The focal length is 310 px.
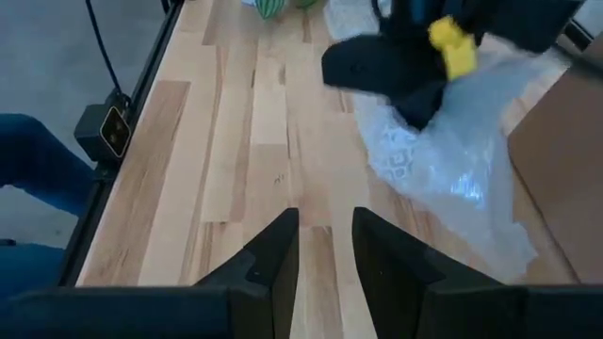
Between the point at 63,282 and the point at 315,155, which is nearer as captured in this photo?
the point at 63,282

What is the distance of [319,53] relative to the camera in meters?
0.480

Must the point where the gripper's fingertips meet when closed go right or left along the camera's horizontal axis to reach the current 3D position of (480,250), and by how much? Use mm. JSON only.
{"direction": "right", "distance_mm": 161}

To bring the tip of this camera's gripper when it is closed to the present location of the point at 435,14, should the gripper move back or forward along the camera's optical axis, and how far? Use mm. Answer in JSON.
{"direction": "forward", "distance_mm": 62}

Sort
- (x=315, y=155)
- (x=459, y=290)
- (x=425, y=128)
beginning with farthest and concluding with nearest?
(x=315, y=155), (x=425, y=128), (x=459, y=290)

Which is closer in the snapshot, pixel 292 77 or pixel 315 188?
pixel 315 188

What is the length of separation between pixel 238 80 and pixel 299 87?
86mm

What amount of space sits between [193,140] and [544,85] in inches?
20.40

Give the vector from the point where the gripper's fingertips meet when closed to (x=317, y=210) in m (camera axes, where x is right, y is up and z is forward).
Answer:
(0.007, -0.021, 0.195)

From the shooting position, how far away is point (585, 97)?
0.945ft

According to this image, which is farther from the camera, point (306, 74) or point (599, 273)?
point (306, 74)

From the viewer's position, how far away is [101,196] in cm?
31.4

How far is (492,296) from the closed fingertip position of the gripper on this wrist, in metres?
0.069

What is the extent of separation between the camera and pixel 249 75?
1.452 feet

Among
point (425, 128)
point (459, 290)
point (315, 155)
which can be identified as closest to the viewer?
point (459, 290)

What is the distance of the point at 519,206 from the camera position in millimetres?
323

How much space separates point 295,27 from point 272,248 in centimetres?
51.9

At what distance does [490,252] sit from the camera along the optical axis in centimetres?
28.7

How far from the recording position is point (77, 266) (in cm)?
26.8

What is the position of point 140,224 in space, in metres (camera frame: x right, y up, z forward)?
(-0.150, -0.051, 0.288)

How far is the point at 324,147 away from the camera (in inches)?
14.22

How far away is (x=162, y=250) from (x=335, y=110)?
261 mm

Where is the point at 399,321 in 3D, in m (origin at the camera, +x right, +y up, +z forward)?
(0.023, -0.034, 0.070)

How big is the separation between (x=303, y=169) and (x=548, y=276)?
25.0 centimetres

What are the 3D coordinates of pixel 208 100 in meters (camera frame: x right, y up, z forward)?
(-0.121, 0.094, 0.409)

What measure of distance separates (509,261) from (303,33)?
1.416ft

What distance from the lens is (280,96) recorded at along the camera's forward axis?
1.369 ft
